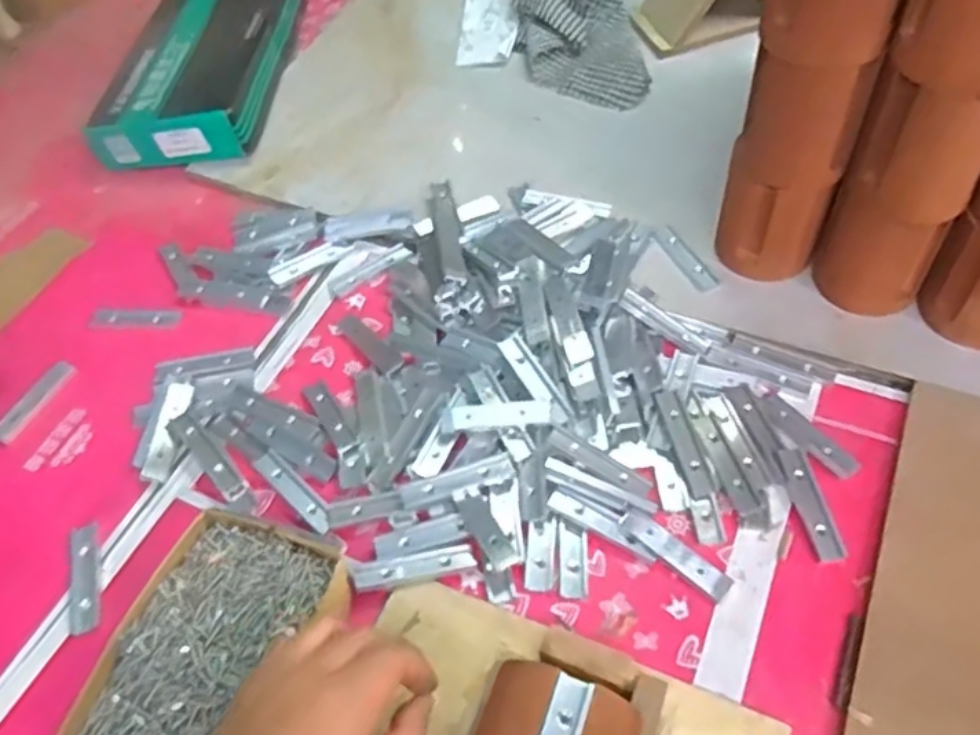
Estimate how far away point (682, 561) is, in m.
0.520
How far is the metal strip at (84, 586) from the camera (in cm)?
54.2
